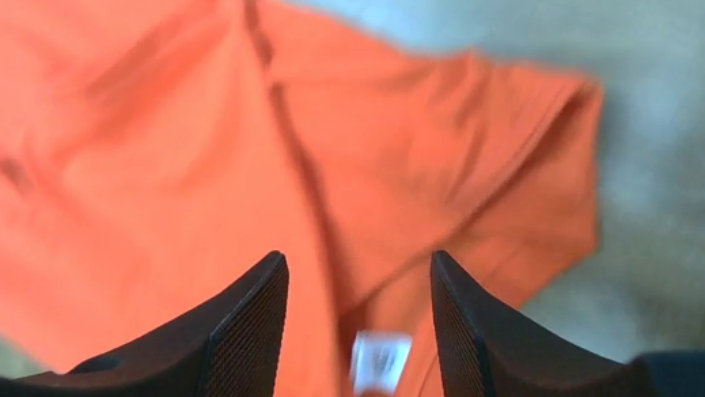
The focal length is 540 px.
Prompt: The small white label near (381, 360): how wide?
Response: 0.9 in.

